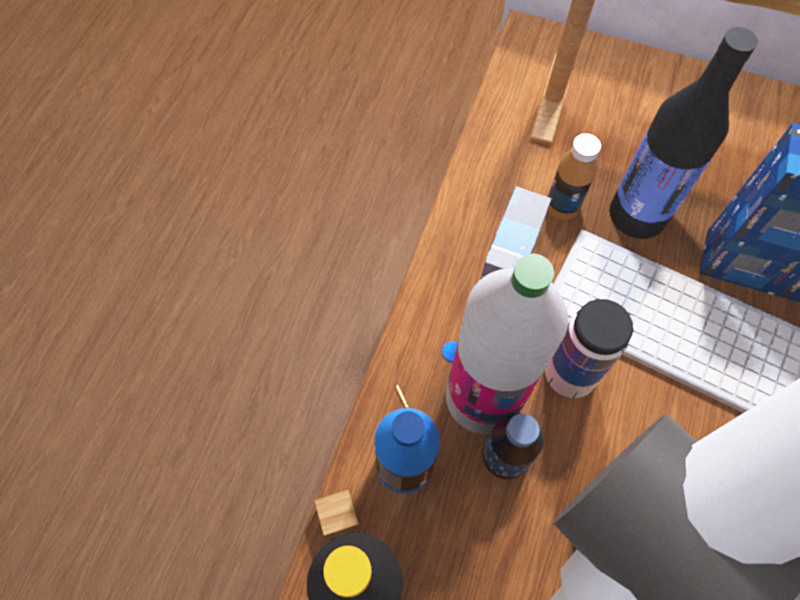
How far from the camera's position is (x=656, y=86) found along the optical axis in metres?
1.025

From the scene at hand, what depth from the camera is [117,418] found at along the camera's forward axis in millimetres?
1596

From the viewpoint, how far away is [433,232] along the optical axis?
3.004 ft

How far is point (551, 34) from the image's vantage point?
1.065 m

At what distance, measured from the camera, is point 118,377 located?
64.43 inches

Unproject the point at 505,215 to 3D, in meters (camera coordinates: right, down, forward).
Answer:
(0.106, -0.085, 0.720)

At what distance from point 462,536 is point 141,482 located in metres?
1.008

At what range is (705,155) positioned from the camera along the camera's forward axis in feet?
2.497

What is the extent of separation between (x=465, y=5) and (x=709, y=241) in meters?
1.513

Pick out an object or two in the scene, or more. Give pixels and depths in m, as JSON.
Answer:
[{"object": "bottle", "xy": [406, 450], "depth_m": 0.661}, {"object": "cube", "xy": [336, 514], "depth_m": 0.729}]

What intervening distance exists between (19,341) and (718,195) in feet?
4.976

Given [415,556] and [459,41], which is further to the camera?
[459,41]

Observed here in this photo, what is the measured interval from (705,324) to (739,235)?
0.113m

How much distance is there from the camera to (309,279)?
175.2 cm

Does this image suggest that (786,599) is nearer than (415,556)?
Yes

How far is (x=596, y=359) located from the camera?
0.707m

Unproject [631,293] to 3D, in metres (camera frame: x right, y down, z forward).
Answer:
(0.280, -0.008, 0.864)

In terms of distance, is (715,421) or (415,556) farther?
(715,421)
